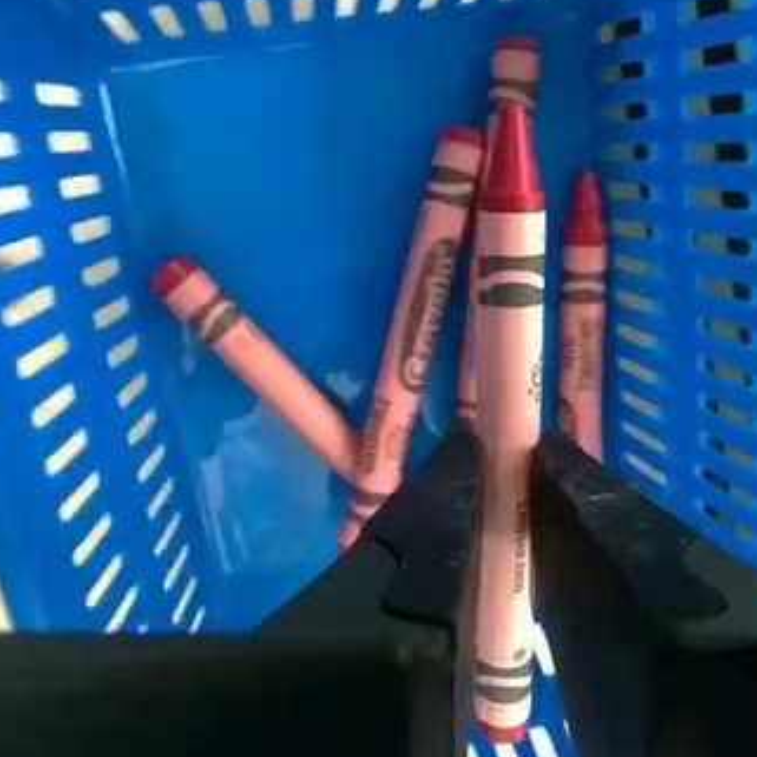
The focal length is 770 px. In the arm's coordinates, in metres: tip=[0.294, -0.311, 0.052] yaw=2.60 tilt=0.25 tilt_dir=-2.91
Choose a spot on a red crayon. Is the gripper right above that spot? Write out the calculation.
Red crayon: at (503, 328)
Where the gripper would land: (460, 401)
Offset right in the image ≈ -0.006 m, after correcting for the viewing angle (in raw pixels, the point is right of the landing spot)
Offset up in the image ≈ 0.023 m
Image right, in the arm's axes = (cos(yaw), sin(yaw)) = (cos(2.60), sin(2.60)) = (-0.857, 0.516)
Image up, in the arm's axes = (-sin(yaw), cos(yaw)) = (-0.516, -0.857)
Move = offset right × image right + offset up × image up = -0.006 × (-0.857, 0.516) + 0.023 × (-0.516, -0.857) = (-0.007, -0.023) m
Goal = tip + move = (0.294, -0.311) + (-0.007, -0.023) = (0.287, -0.334) m
Distance to move = √((-0.007)² + (-0.023)²) = 0.024 m
Lined up (within 0.02 m)? 0.024 ≥ 0.02, so no
